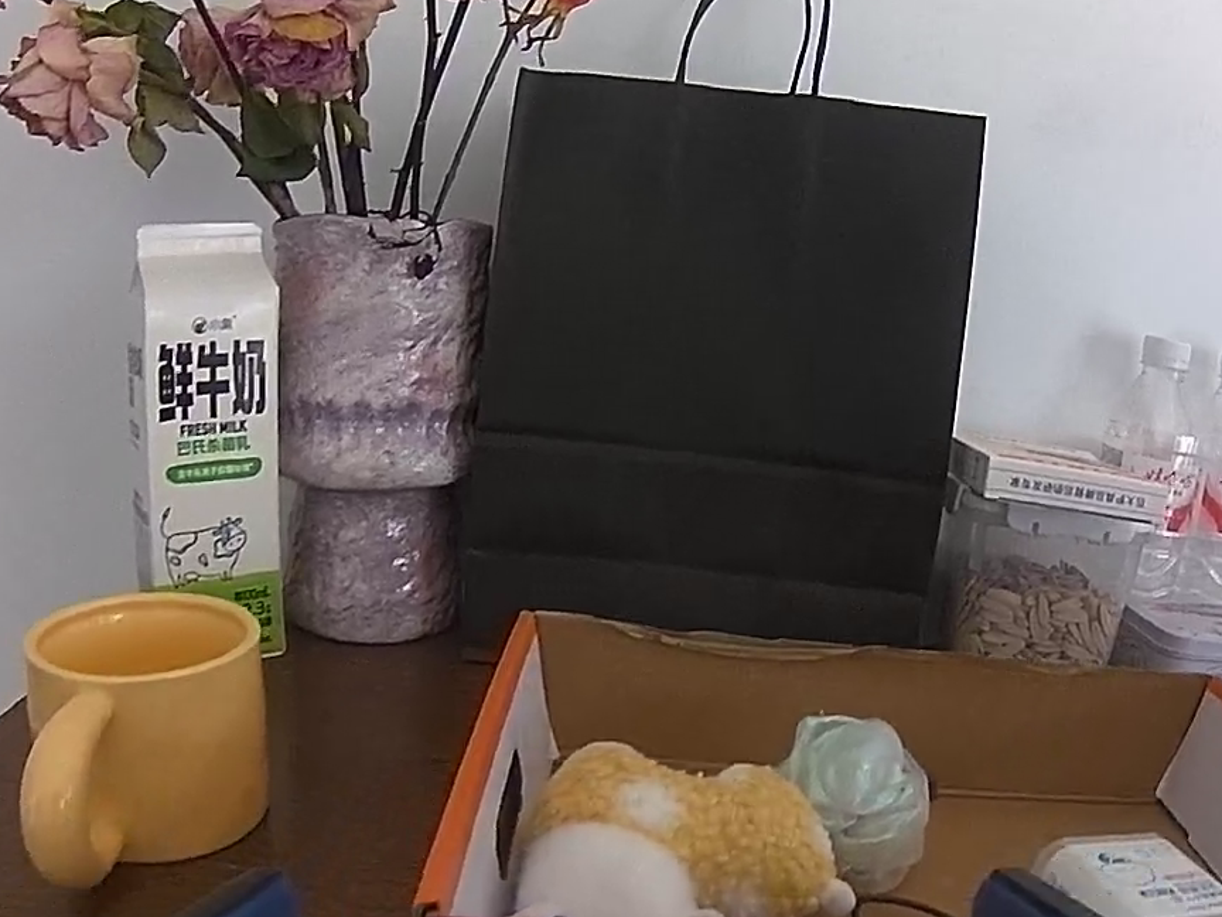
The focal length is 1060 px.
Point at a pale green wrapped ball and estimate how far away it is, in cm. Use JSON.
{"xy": [857, 793], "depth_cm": 36.9}
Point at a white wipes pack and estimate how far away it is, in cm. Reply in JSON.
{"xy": [1140, 878], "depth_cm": 32.3}
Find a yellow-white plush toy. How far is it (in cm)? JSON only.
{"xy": [673, 842], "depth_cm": 32.5}
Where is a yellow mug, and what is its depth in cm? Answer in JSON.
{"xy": [150, 736], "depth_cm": 34.1}
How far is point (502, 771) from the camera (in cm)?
34.8
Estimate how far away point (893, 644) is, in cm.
58.0
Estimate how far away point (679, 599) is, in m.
0.581
